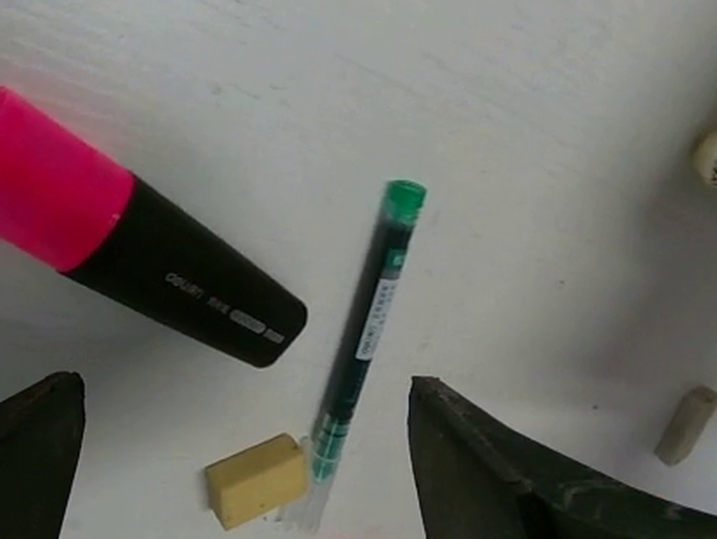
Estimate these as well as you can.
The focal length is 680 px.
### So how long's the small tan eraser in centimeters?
Around 3.6 cm

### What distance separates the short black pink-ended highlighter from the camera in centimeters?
Around 14.6 cm

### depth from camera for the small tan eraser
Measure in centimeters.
Around 22.6 cm

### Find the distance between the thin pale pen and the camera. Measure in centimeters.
Around 22.6 cm

